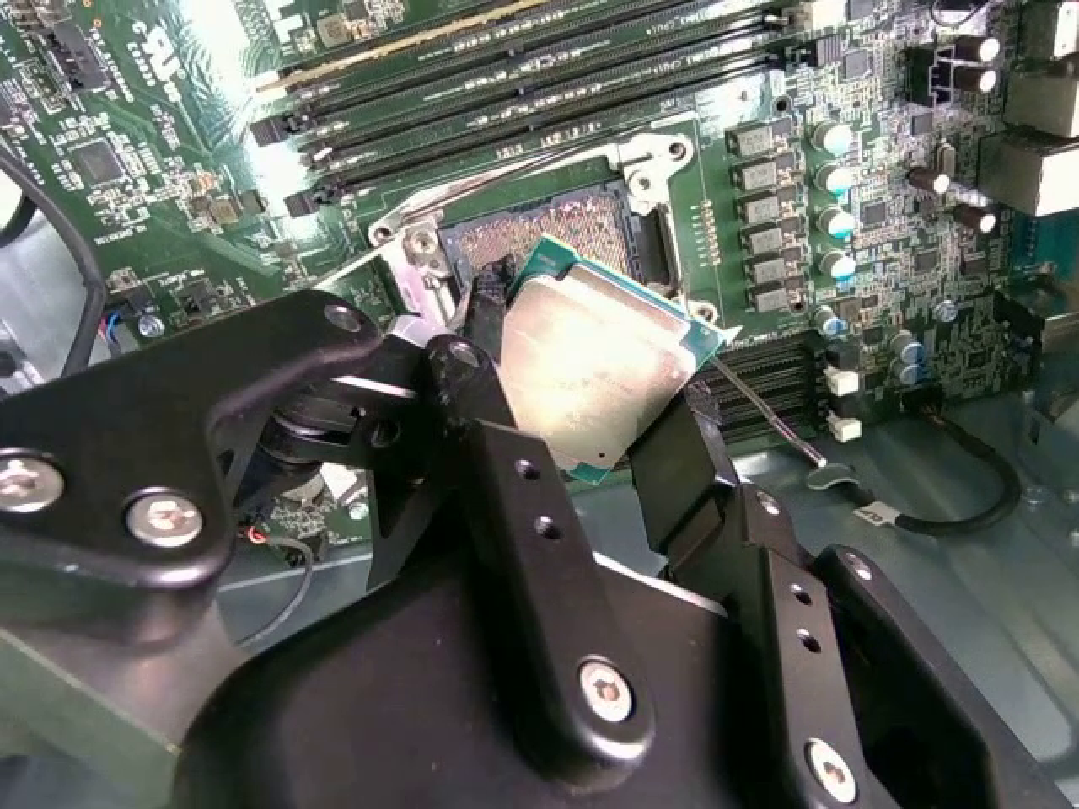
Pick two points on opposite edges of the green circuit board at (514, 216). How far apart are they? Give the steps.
True size ≈ 29.6 cm
Edge pixels: (71, 216), (1009, 216)
Size in pixels = 1009 − 71 = 938 px
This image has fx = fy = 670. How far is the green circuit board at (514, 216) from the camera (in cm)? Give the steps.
Depth = focal length × true size / size in pixels = 670 × 29.6 / 938 = 21.1 cm
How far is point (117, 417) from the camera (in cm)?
7.0
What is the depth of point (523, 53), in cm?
18.3
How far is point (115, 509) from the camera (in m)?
0.06
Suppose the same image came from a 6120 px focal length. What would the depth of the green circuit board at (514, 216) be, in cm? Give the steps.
Depth = focal length × true size / size in pixels = 6120 × 29.6 / 938 = 193.1 cm
